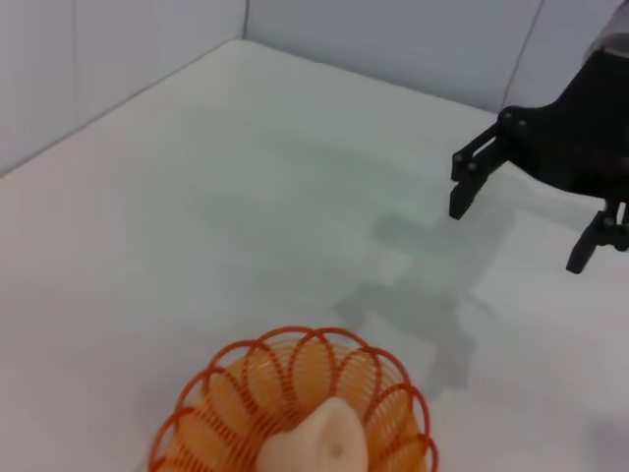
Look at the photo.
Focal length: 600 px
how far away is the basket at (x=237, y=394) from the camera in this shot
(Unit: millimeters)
320
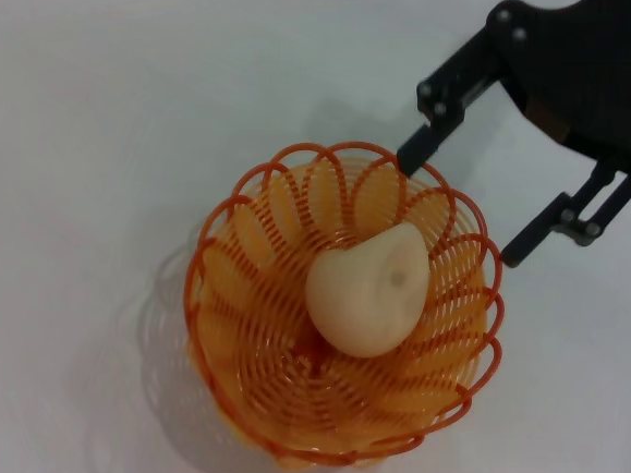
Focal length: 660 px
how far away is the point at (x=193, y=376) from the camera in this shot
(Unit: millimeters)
290
